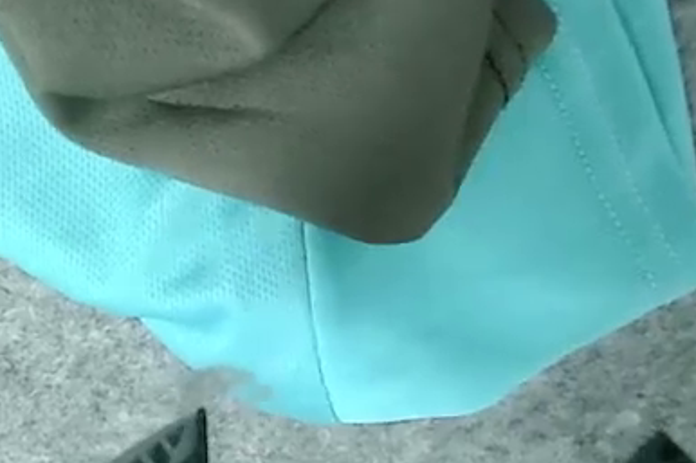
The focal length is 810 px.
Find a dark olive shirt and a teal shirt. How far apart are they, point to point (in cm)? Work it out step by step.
Dark olive shirt: at (251, 31), depth ≈ 11.4 cm
Teal shirt: at (520, 229), depth ≈ 18.1 cm
Gap in the image plane ≈ 6.1 cm
Depth gap = 18.1 - 11.4 = 6.7 cm
Straight-line distance = √(gap in the image plane² + depth gap²) = √(6.1² + 6.7²) = 9.1 cm
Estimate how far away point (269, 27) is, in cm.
11.5
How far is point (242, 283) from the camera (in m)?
0.164
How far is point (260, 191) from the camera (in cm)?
14.1
